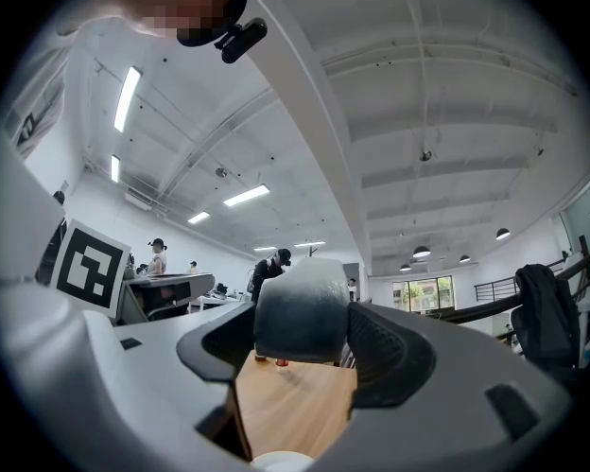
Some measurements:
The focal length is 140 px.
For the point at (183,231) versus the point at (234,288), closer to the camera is the point at (183,231).
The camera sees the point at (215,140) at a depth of 2.3 metres.
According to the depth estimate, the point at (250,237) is 7.6 metres from the camera.
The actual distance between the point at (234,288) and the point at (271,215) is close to 4.4 metres.
